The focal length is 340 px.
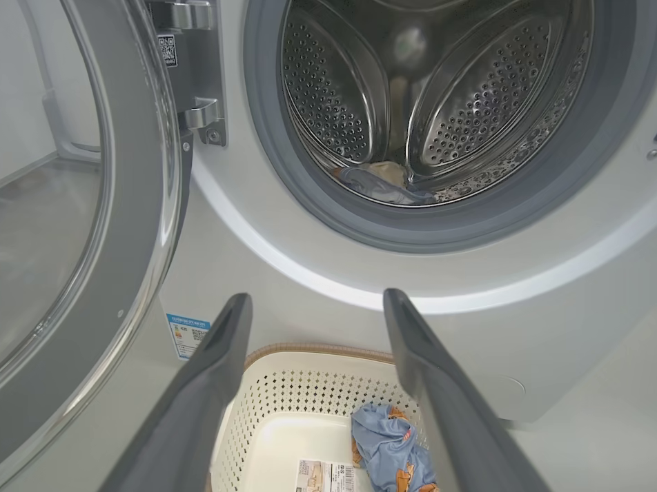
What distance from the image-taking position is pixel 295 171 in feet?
1.134

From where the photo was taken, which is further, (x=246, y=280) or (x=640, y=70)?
(x=246, y=280)

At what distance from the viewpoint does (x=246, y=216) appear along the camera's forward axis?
0.379 metres

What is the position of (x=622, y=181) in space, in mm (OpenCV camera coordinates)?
(268, -59, 316)

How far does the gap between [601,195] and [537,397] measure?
1.006ft

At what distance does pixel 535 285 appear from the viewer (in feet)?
1.236

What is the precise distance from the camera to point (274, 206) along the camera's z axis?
370mm

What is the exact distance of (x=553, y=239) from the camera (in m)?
0.357

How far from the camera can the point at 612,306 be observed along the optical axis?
0.373 metres

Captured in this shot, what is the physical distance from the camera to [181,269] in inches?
16.19

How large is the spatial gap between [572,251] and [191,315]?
462mm

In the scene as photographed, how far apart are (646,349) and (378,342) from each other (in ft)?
2.291

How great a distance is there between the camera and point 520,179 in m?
0.357

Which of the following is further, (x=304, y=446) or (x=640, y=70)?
(x=304, y=446)

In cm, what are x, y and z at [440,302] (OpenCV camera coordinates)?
(13.3, 6.8, 40.7)

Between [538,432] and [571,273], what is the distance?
1.119 feet

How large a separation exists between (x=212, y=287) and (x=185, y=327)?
0.101 metres

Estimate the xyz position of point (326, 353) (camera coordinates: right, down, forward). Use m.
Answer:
(-0.002, 0.142, 0.443)

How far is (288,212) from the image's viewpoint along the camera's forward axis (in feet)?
1.220

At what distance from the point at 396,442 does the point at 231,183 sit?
364 mm

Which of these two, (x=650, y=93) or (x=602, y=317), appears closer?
(x=650, y=93)
